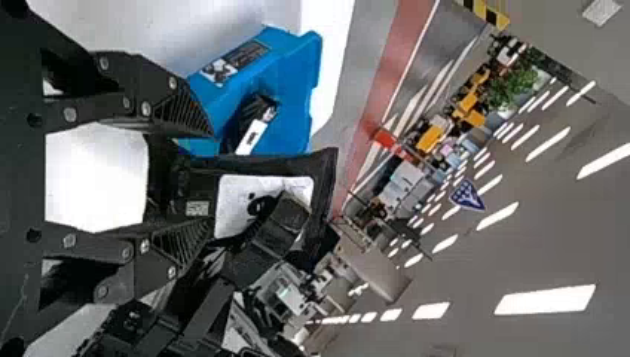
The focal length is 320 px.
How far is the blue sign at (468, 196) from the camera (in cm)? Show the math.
Actual span ≈ 45.1 cm
Edges: (457, 187), (484, 210)
Span in pixels = sqrt((484 - 457)^2 + (210 - 187)^2) = 35 px
Distance from the camera = focal length * actual span / span in pixels = 320 * 45.1 / 35 = 412.3 cm
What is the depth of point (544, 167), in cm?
537.4
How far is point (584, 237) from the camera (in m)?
3.179
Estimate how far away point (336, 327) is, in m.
8.081
